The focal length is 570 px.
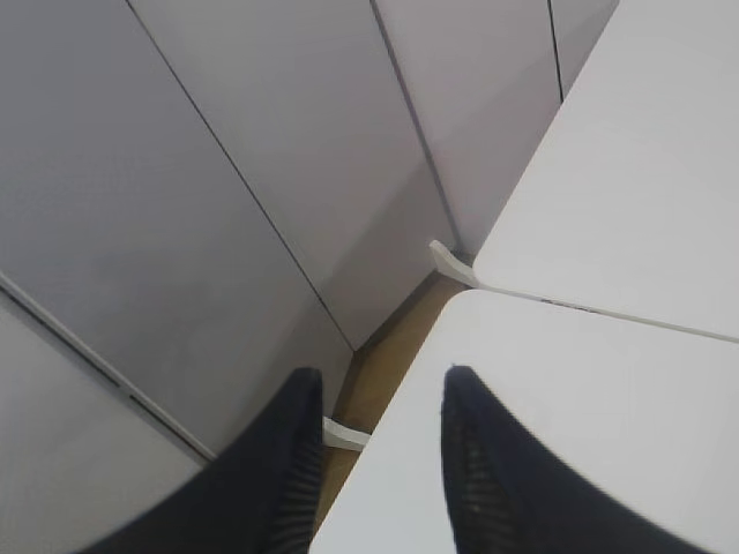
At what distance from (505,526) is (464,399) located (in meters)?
0.031

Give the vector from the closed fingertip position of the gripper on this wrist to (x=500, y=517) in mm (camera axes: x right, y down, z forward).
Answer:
(14, 1, -48)

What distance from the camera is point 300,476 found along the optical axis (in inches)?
3.65

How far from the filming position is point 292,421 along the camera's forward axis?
0.302 ft

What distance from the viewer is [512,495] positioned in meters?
0.073

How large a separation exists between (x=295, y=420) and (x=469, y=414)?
29 millimetres

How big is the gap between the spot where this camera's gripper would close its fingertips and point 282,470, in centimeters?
4.4

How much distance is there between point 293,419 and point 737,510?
0.346 metres

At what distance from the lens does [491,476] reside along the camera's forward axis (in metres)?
0.079

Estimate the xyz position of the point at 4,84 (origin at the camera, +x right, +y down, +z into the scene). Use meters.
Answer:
(-0.365, -0.172, 0.569)

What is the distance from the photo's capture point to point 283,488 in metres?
0.078

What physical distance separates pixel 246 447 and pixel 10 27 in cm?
63.3

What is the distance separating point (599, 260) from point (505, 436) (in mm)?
408

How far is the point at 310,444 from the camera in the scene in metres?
0.100

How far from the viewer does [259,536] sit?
63mm

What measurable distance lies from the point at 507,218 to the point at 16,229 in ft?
1.666

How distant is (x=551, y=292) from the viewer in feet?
1.528

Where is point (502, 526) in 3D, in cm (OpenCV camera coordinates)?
(1.6, 3.3, 7.1)

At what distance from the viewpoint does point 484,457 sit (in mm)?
83

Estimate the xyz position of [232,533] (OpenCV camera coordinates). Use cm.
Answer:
(-1.5, 3.1, 6.4)
